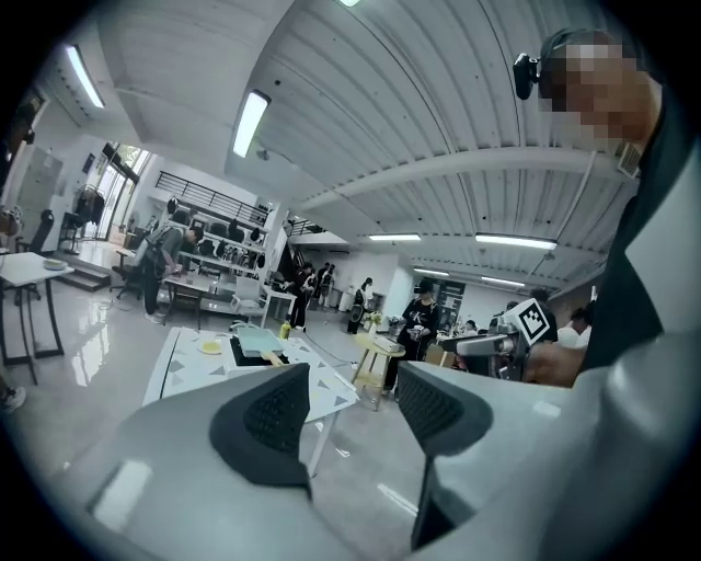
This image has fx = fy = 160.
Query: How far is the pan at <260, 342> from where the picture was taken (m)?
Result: 0.637 m
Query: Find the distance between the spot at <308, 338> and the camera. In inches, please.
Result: 125.2 in
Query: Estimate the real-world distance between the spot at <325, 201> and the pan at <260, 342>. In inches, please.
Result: 117.5 in
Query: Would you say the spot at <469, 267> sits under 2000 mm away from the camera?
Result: No
